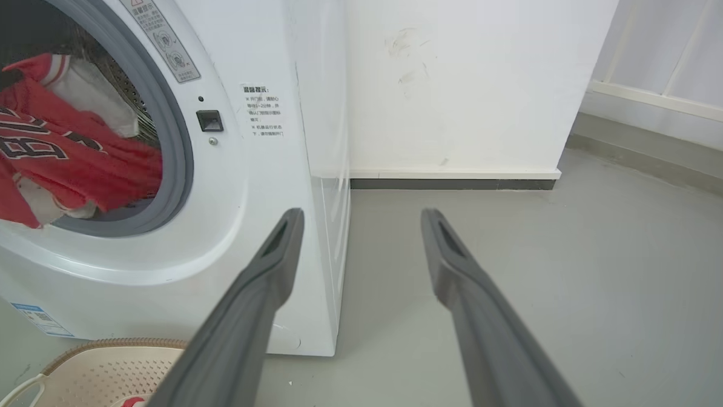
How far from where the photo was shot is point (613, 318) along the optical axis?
618 mm

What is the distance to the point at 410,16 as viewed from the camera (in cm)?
72.2

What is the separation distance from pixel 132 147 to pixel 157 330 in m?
0.34

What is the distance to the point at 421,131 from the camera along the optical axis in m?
0.90

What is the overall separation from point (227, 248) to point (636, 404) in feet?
2.34

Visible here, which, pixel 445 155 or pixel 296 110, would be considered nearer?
pixel 296 110

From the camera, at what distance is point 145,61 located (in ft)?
0.88

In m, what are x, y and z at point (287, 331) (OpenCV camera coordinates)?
(-0.125, 0.217, 0.503)

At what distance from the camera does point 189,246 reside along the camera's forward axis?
0.41m

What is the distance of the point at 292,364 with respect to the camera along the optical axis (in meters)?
0.57

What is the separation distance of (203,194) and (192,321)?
0.27m

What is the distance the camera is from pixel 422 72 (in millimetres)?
800

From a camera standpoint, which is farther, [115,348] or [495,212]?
[495,212]

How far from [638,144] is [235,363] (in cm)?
159.1

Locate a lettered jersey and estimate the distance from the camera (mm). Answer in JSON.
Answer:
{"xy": [46, 143], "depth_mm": 314}

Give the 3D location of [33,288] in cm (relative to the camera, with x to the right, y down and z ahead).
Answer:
(-55.4, 14.5, 46.7)

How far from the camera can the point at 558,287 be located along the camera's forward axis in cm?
68.8

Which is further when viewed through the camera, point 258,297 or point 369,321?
point 369,321
